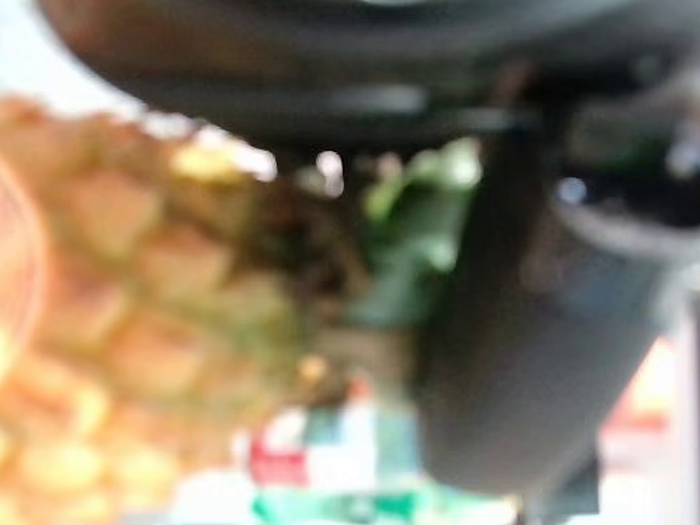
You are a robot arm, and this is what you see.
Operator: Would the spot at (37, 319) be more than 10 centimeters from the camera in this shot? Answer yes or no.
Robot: No.
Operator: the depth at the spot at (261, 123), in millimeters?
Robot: 64 millimeters.
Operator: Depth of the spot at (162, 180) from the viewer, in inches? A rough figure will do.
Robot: 3 inches.
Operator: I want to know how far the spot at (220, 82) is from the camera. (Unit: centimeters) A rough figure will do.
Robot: 6 centimeters.
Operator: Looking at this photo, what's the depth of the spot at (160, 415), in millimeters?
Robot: 79 millimeters.
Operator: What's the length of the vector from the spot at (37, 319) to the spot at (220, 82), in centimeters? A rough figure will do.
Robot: 5 centimeters.
